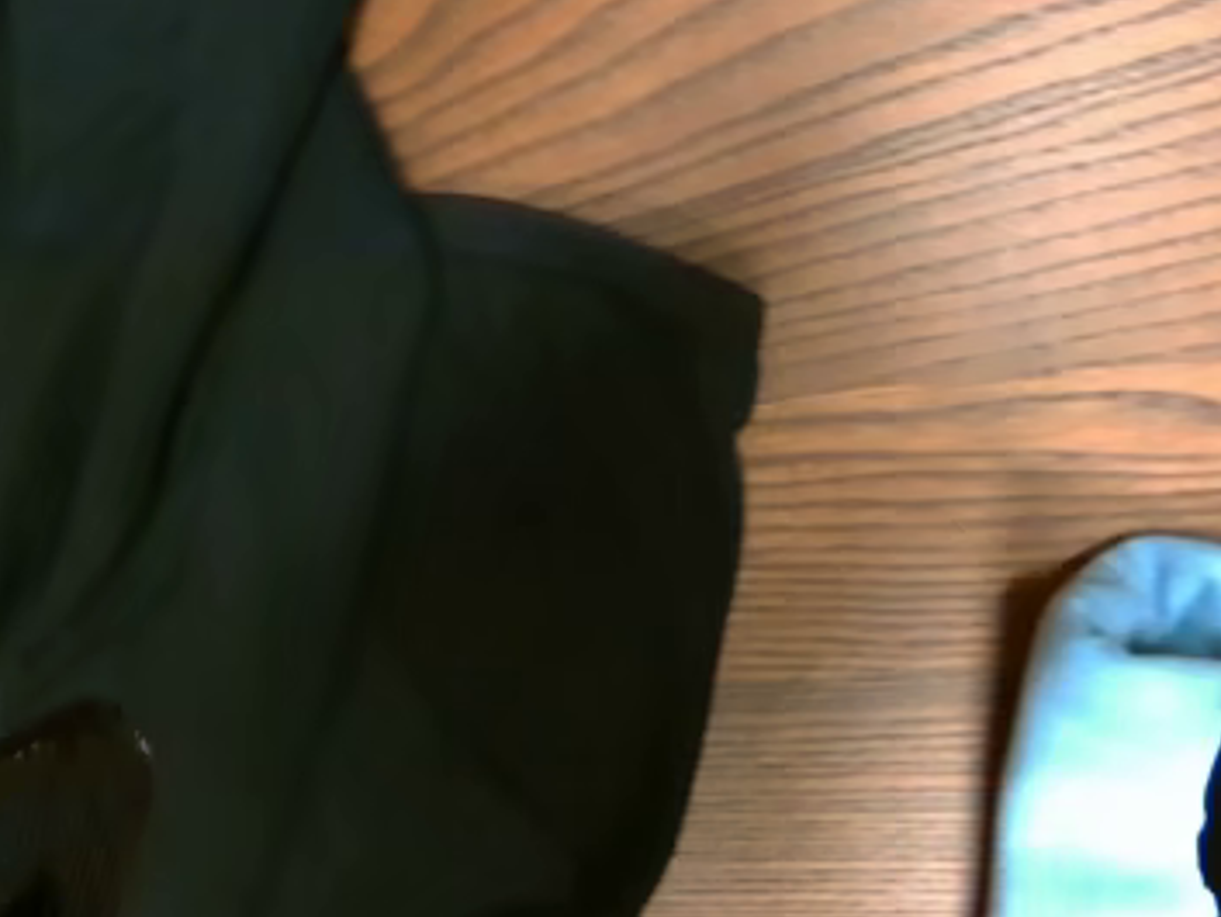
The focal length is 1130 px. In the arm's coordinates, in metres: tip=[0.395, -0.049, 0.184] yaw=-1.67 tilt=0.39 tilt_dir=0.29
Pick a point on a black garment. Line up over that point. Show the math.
Black garment: pixel (95, 410)
Where the gripper would land: (789, 428)
Offset right in the picture ≈ -0.172 m
Offset up in the picture ≈ 0.003 m
Picture right, in the arm's axes = (cos(yaw), sin(yaw)) = (cos(-1.67), sin(-1.67)) = (-0.099, -0.995)
Picture up, in the arm's axes = (-sin(yaw), cos(yaw)) = (0.995, -0.099)
Move = offset right * picture right + offset up * picture up = -0.172 * (-0.099, -0.995) + 0.003 * (0.995, -0.099) = (0.020, 0.171) m
Target = tip + move = (0.395, -0.049) + (0.020, 0.171) = (0.415, 0.122) m
Distance to move = sqrt(0.020^2 + 0.171^2) = 0.172 m
Lined up to begin with (within 0.02 m)? 0.172 >= 0.02, so no
